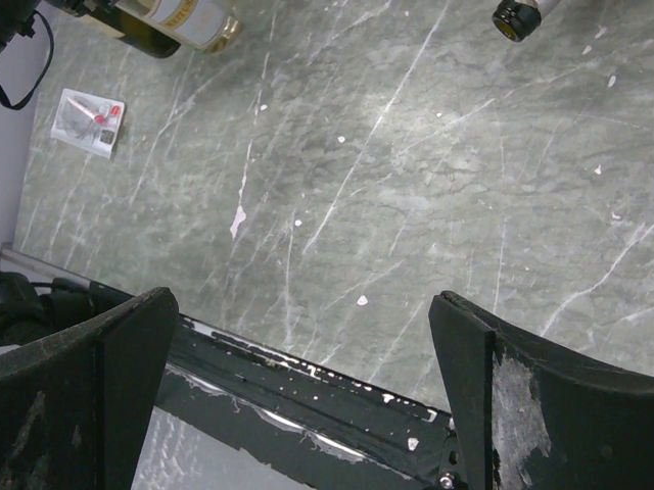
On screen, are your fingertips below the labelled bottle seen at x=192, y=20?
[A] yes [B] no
[A] yes
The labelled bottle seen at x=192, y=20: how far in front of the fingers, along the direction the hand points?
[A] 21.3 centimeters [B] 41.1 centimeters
[B] 41.1 centimeters
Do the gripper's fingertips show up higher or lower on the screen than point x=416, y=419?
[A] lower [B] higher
[B] higher
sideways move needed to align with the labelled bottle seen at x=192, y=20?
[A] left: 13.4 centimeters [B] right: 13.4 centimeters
[A] left: 13.4 centimeters
